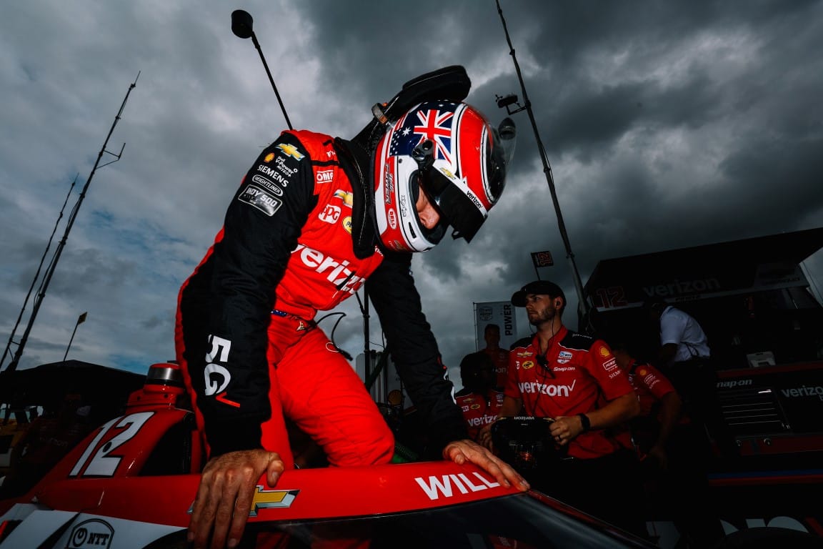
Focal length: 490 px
how far is the red and black racing suit seen at (x=281, y=304) from the red team shirt seen at (x=568, y=384) in real life
(in metres) 1.237 m
What's the z-distance of the crew member with headset seen at (x=574, y=411) from the camera, in metres? 1.817 m
The red team shirt seen at (x=568, y=384) and the racing helmet: which of them is farther from the lens? The red team shirt
Report the point-to-point distance between the spot at (x=322, y=264) and the racing helmet seen at (x=439, y=172). (in metres) 0.324 m
the depth at the red and black racing suit, in metres? 1.040 m
Is the spot at (x=446, y=171) located more distant from the camera compared to the spot at (x=751, y=384)? No
Is the spot at (x=403, y=332) more distant from the camera than 0.54 m? Yes
